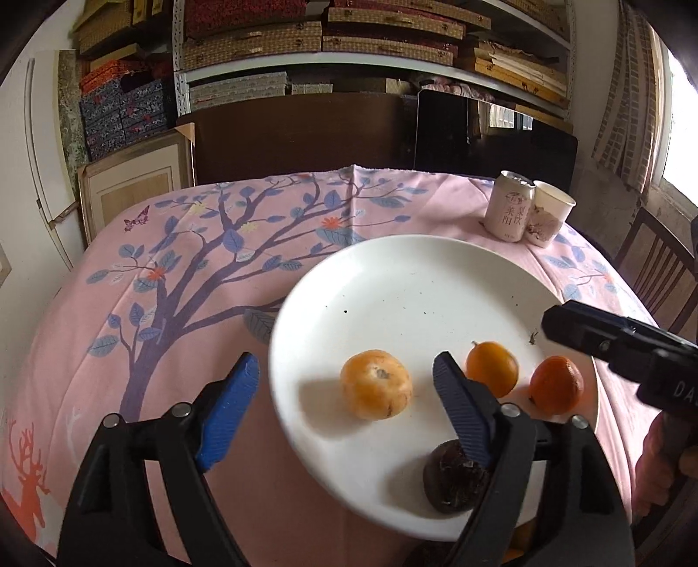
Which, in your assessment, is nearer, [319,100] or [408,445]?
[408,445]

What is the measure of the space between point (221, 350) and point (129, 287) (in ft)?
0.556

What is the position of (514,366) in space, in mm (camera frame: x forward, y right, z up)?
(143, 109, -51)

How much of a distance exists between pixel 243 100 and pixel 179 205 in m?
0.727

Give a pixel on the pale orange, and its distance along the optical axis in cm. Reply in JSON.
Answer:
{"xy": [375, 385], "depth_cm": 13.6}

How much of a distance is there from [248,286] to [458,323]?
194mm

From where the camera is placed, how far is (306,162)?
95.1cm

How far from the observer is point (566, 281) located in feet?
0.856

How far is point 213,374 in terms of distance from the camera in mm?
175

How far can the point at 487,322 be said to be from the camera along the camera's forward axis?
8.44 inches

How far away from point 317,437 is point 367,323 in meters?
0.104

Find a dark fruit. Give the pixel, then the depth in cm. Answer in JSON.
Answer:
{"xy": [453, 478], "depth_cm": 9.9}

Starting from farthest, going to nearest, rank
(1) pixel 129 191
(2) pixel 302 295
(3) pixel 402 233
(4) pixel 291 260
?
(1) pixel 129 191
(3) pixel 402 233
(4) pixel 291 260
(2) pixel 302 295

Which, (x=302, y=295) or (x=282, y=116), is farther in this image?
(x=282, y=116)

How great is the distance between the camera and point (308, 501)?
0.385 feet

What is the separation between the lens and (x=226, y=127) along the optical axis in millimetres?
813

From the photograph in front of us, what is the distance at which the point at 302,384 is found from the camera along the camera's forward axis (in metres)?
0.158

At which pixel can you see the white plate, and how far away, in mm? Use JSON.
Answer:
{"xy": [392, 279], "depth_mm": 244}

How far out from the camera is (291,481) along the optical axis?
0.413 feet

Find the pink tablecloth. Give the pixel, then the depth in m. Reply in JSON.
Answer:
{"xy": [174, 305], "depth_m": 0.223}

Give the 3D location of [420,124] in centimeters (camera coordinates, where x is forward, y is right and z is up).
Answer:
(83.8, 27.8, 60.6)
